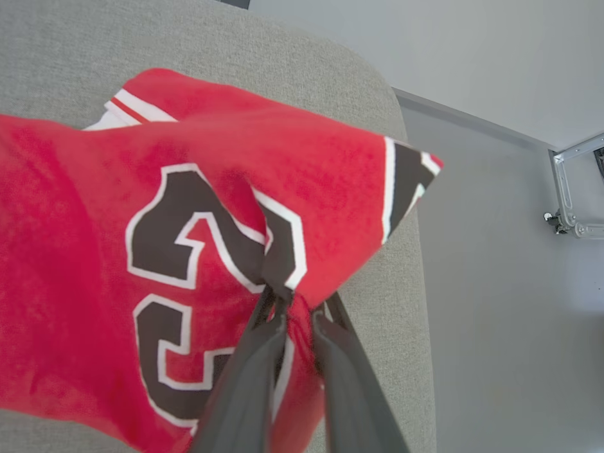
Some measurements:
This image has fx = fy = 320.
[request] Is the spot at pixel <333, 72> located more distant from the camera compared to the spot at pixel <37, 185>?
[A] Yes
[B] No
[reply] A
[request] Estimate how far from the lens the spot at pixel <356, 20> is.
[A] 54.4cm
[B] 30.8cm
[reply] A
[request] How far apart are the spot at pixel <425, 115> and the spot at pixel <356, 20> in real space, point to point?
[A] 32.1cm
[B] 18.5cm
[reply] A
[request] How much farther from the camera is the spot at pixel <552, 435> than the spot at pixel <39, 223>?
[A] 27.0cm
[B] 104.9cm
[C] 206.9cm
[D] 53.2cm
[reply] D
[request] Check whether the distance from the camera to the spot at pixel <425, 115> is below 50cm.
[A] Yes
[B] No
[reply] B
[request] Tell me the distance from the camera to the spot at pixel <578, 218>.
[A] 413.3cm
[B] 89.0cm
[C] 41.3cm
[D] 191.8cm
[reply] B
